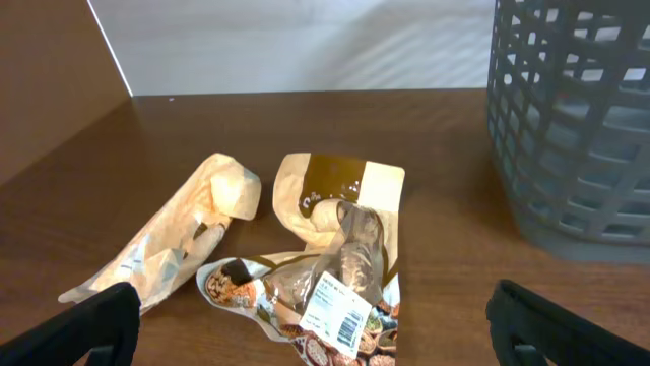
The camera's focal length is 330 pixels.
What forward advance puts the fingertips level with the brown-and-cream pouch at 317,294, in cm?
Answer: 9.5 cm ahead.
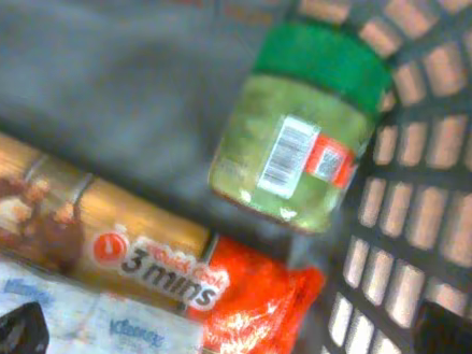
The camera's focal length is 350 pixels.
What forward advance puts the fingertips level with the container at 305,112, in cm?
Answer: 8.2 cm ahead.
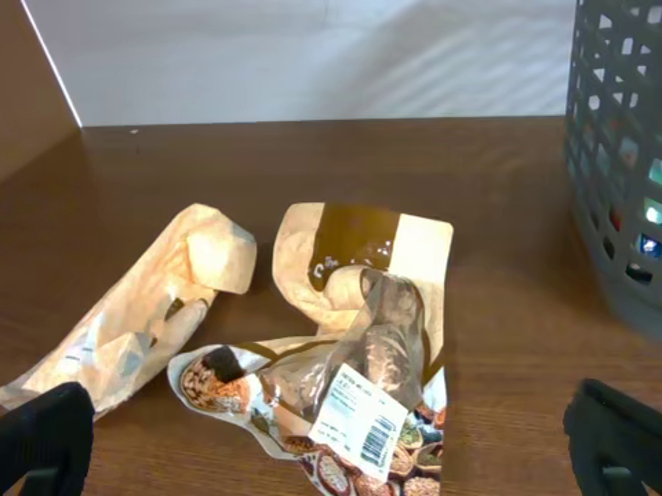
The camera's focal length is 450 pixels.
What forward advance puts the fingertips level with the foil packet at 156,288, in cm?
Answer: 20.3 cm ahead.
